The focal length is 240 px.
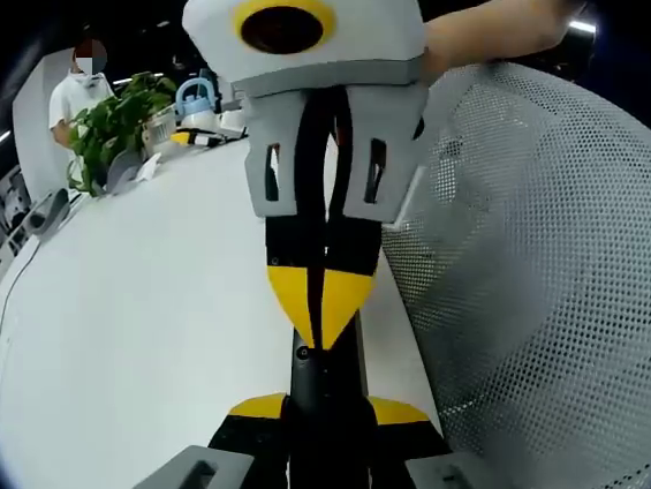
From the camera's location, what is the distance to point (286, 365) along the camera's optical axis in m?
0.131

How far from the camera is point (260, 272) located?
7.57 inches

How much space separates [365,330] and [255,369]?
75 millimetres

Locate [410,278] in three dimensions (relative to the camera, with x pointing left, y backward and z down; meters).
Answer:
(-0.068, -0.185, 0.026)

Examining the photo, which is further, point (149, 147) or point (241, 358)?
point (149, 147)

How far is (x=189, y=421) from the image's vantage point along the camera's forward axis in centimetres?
9.7

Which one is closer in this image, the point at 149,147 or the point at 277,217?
the point at 277,217

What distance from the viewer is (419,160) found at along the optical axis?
82 millimetres

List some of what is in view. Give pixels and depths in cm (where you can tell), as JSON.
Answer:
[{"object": "long white table", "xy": [145, 314], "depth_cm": 15.6}, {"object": "slim black remote", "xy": [324, 441], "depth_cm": 7.5}, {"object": "blue watering can", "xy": [194, 95], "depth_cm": 53.0}, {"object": "potted plant", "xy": [111, 123]}]

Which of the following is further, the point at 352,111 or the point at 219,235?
the point at 219,235

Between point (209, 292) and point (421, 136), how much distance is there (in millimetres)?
177

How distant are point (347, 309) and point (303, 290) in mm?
20

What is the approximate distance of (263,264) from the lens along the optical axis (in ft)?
0.655

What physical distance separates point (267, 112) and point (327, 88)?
27 millimetres

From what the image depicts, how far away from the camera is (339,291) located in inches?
3.80

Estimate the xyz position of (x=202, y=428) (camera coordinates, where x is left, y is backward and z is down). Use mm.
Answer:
(72, -95, 100)

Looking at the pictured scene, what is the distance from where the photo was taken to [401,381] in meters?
0.121

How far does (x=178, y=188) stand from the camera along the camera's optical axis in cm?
34.9
